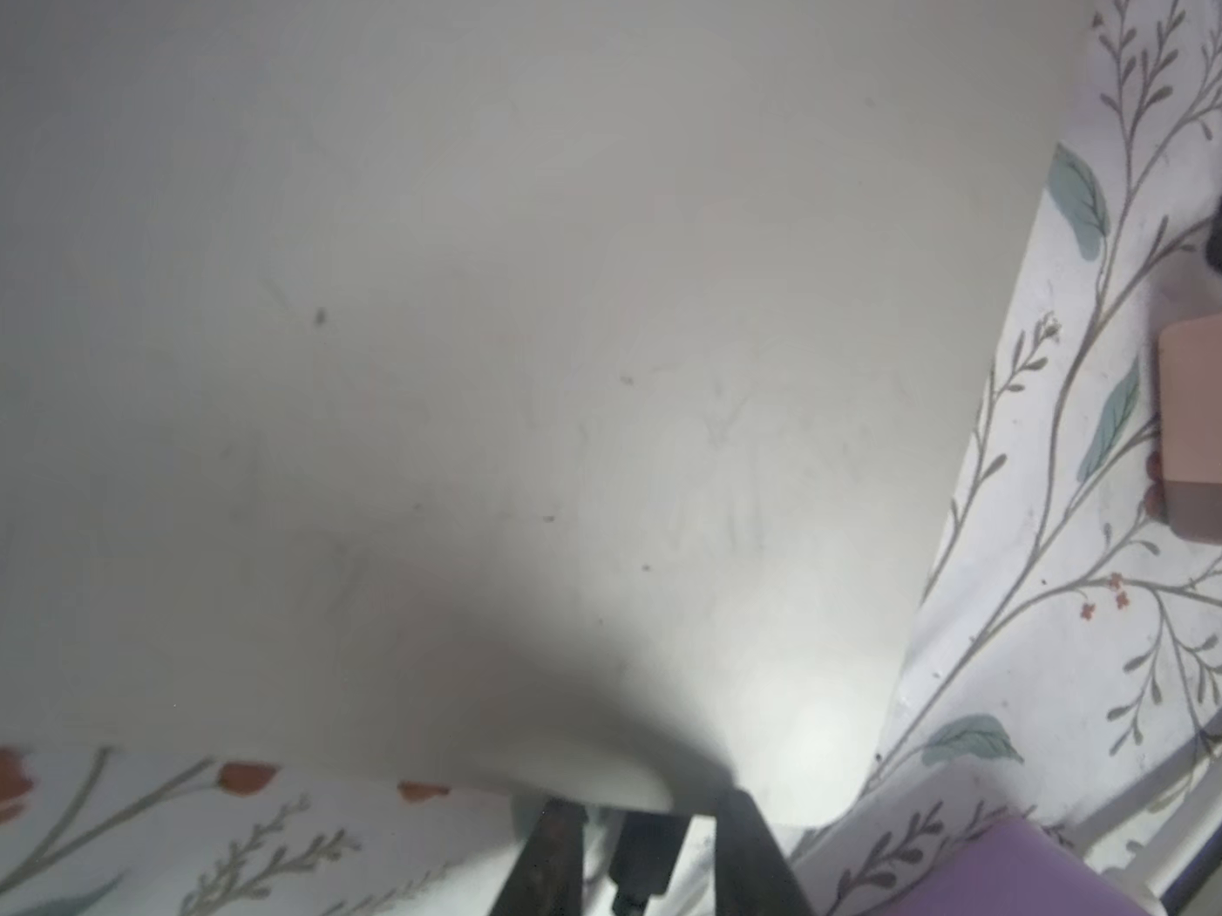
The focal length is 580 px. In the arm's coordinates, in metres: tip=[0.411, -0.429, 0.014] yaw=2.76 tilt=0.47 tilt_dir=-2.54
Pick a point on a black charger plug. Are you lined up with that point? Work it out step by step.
Black charger plug: at (648, 855)
Going straight down, the gripper lands at: (665, 821)
Gap right in the image ≈ -0.004 m
Gap up in the image ≈ -0.004 m
Image right, in the arm's axes = (cos(yaw), sin(yaw)) = (cos(2.76), sin(2.76)) = (-0.928, 0.372)
Image up, in the arm's axes = (-sin(yaw), cos(yaw)) = (-0.372, -0.928)
Move = gap right × image right + gap up × image up = -0.004 × (-0.928, 0.372) + (-0.004) × (-0.372, -0.928) = (0.005, 0.002) m
Target = tip + move = (0.411, -0.429) + (0.005, 0.002) = (0.416, -0.427) m
Distance to move = √(0.005² + 0.002²) = 0.005 m
Lined up (within 0.02 m)? 0.005 < 0.02, so yes
